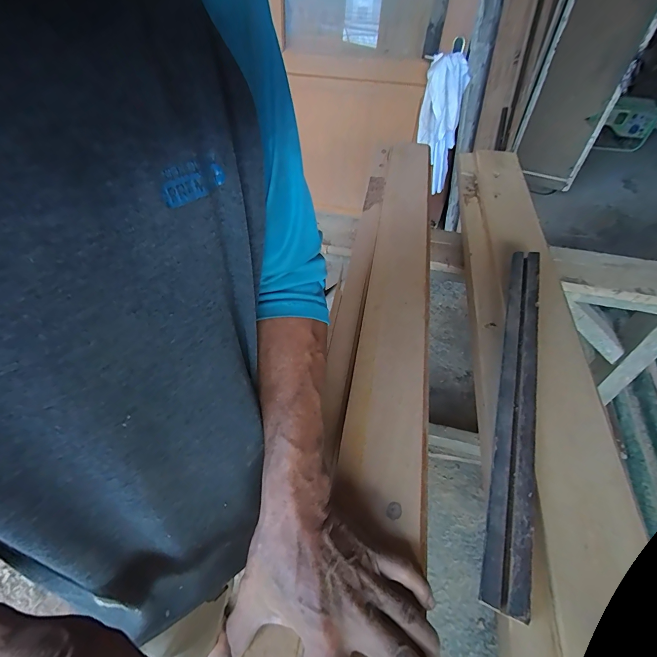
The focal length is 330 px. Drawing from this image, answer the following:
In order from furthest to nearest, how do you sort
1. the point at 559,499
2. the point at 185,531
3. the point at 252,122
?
the point at 559,499 > the point at 185,531 > the point at 252,122

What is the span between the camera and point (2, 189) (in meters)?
0.109

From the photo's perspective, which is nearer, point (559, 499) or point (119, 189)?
point (119, 189)

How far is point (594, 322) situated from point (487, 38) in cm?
143.8

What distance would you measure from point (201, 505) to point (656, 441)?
1.386 m

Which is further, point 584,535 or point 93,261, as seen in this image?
point 584,535

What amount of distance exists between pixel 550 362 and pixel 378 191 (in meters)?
0.458

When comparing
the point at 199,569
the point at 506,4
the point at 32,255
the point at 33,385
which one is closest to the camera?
the point at 32,255

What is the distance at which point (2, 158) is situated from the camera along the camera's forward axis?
0.107 m

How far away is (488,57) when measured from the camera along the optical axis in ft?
4.740

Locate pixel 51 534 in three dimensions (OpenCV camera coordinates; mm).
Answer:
(-165, 123, 200)

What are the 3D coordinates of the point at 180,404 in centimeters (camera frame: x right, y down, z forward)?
(-9.5, 4.9, 21.5)

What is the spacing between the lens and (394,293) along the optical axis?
499 mm

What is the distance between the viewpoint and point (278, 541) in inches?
10.07

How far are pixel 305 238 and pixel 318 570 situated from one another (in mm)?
265

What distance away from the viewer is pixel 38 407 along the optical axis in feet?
0.497

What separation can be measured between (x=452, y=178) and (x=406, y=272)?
1.676 meters

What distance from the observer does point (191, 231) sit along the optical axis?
0.178 metres

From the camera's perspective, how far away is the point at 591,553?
302 mm

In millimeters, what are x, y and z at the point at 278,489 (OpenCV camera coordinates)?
(-40, 128, 266)

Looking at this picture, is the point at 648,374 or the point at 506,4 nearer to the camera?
the point at 648,374

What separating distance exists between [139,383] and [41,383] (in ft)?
0.142

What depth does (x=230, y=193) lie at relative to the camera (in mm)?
191
